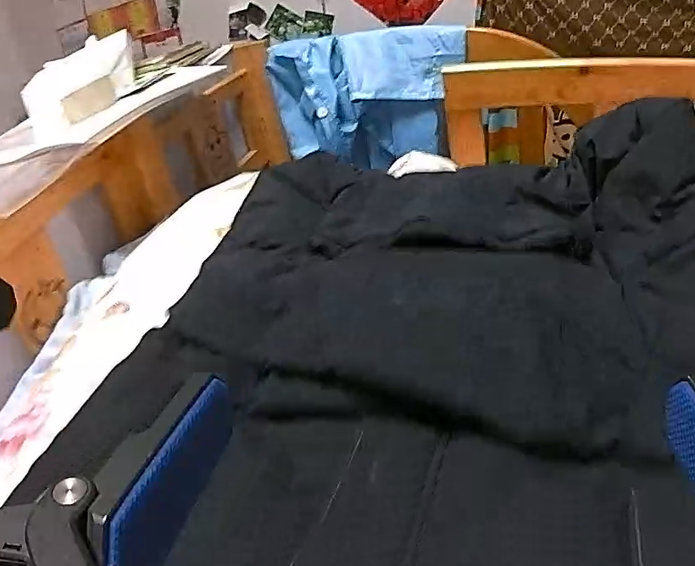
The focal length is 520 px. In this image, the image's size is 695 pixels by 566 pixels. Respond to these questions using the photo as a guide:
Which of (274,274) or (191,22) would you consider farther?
(191,22)

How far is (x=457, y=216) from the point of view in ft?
1.350

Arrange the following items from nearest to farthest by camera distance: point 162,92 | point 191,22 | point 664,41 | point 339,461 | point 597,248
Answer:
point 339,461 < point 597,248 < point 162,92 < point 664,41 < point 191,22

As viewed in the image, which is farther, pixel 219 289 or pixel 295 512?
pixel 219 289

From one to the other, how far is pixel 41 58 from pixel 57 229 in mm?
2736

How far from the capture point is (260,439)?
0.339 m

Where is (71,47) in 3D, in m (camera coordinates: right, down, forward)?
(-1.660, -1.262, 2.465)

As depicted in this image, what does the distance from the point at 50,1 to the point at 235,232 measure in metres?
2.898

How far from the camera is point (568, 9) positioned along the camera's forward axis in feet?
5.580

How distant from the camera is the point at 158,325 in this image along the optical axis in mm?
473

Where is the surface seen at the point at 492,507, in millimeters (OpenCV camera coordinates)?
(75, 126, 261)

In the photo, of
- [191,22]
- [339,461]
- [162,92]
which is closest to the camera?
[339,461]

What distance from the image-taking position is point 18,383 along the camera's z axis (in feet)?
1.906

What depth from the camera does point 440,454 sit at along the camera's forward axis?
0.305m

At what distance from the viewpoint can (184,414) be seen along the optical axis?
0.322 feet

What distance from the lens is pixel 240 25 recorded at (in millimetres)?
2146

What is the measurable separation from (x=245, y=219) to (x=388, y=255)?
198 mm

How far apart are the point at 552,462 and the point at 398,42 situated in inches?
34.84

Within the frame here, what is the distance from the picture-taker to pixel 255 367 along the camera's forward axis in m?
0.400

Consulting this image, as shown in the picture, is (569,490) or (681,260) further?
(681,260)

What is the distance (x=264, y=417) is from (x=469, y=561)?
18.0 cm

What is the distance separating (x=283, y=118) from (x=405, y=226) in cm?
77.7

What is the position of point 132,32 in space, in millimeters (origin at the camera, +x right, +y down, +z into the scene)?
(-1180, -1234, 2316)
